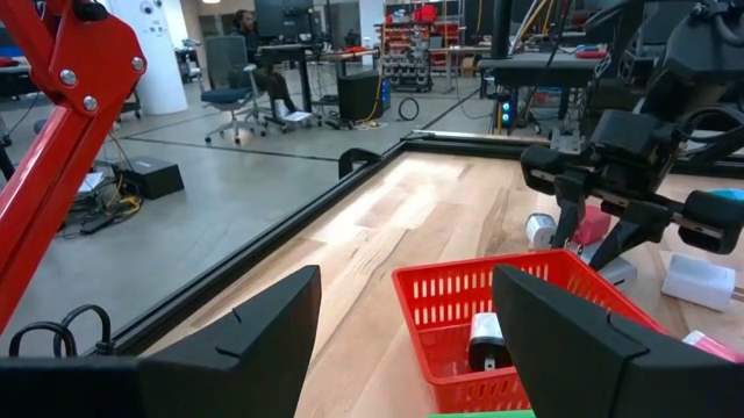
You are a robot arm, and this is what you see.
gripper-frame in-plane fingertip move to the red basket located at (443, 290) ... Right by 0.045 m; down by 0.109 m.
axial distance tip to the red basket located at (443, 290) ... 0.171 m.
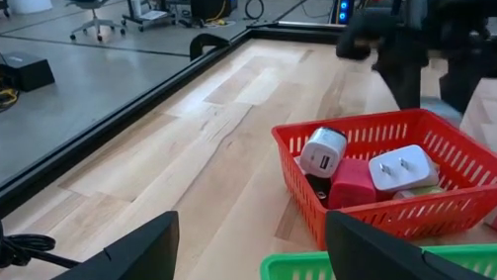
axial distance tip to the red basket located at (480, 177) ... 0.129 m.
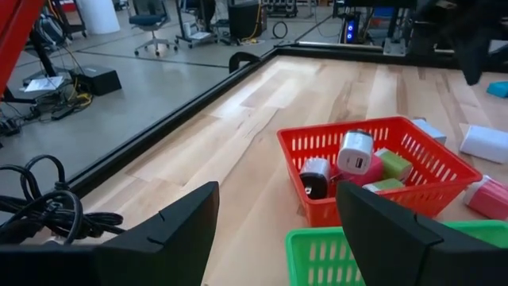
axial distance tip to the red basket located at (441, 175) ... 0.118 m.
